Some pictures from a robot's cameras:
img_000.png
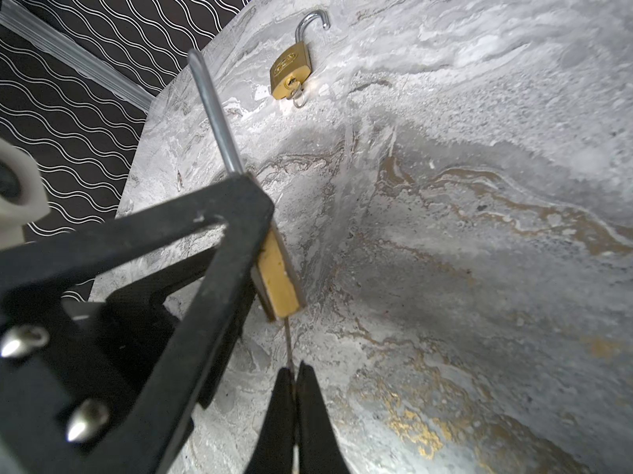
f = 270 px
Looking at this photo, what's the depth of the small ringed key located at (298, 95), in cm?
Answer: 27.3 cm
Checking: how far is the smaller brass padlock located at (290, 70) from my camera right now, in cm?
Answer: 26.5 cm
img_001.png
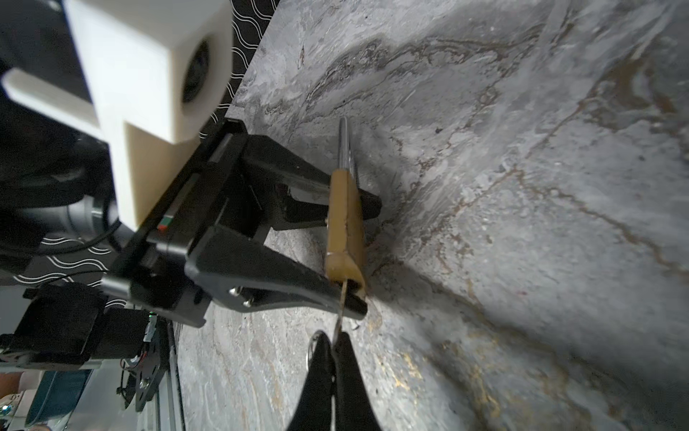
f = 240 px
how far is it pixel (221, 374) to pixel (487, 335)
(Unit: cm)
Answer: 22.7 cm
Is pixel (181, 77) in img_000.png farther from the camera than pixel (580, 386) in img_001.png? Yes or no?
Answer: Yes
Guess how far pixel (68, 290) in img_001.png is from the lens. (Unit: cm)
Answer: 30.0 cm
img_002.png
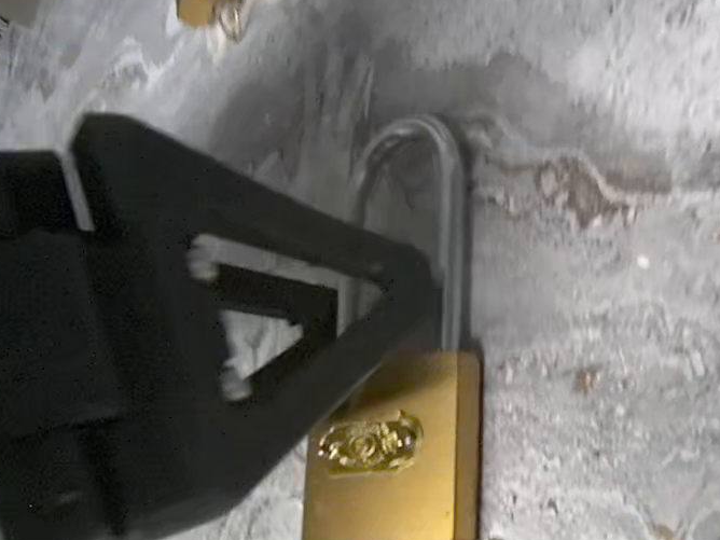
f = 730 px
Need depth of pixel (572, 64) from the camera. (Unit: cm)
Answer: 18.4 cm
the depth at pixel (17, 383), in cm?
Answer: 13.0 cm
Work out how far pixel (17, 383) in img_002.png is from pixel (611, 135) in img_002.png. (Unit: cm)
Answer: 12.4 cm
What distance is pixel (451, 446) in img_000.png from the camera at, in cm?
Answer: 12.9 cm
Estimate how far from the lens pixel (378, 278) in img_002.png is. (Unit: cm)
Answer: 17.9 cm
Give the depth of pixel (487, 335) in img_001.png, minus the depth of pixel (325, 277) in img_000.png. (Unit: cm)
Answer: -9.3 cm
